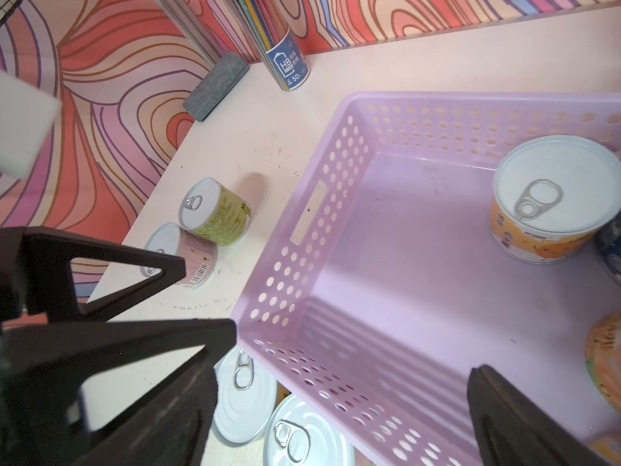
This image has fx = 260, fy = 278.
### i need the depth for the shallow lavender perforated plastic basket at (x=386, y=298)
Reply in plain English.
Around 267 mm.

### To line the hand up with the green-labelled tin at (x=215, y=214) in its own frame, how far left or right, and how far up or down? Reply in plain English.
In gripper coordinates, pointing the fingers straight at the green-labelled tin at (x=215, y=214) calls for a shift of 177 mm left and 48 mm down.

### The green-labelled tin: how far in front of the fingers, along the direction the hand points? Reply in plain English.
Roughly 257 mm.

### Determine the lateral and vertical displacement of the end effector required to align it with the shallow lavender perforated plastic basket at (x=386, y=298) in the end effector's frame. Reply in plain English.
The gripper should go 39 mm right and 88 mm down.

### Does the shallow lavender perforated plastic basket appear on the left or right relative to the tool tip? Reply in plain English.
Right, judging by the image.

